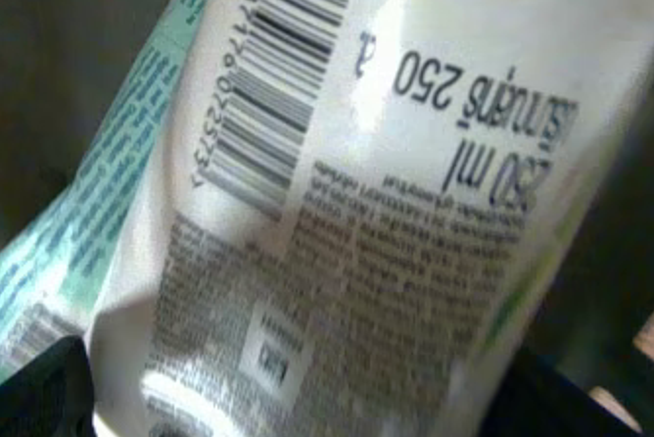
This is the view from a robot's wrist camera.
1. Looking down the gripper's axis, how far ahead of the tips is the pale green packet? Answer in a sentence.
The forward distance from the fingertips along the gripper's pointing direction to the pale green packet is 2.0 centimetres.
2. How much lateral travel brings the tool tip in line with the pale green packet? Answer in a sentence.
The left/right displacement of the pale green packet relative to the tool tip is 4.8 centimetres to the left.
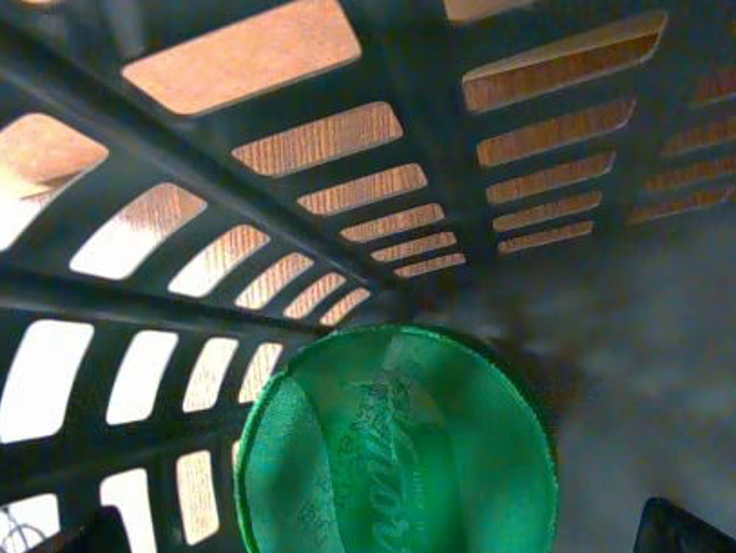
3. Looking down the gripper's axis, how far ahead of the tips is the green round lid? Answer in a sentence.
The forward distance from the fingertips along the gripper's pointing direction to the green round lid is 2.1 centimetres.
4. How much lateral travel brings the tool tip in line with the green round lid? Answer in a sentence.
The left/right displacement of the green round lid relative to the tool tip is 0.3 centimetres to the right.
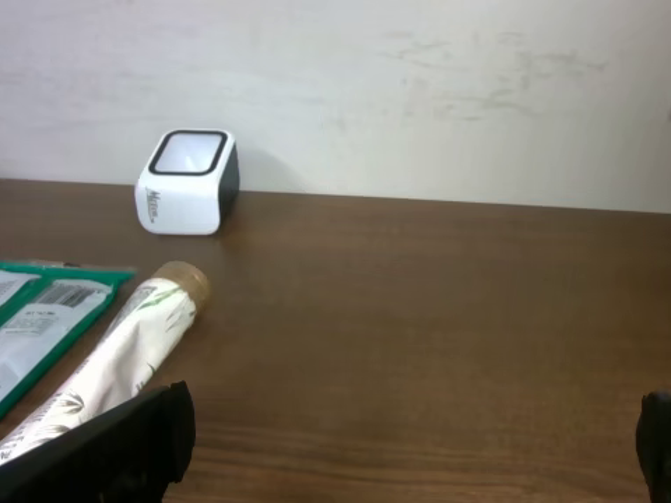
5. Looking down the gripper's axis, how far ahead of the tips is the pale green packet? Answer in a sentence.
The forward distance from the fingertips along the gripper's pointing direction to the pale green packet is 19.7 centimetres.
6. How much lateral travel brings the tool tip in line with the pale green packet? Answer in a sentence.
The left/right displacement of the pale green packet relative to the tool tip is 28.3 centimetres to the left.
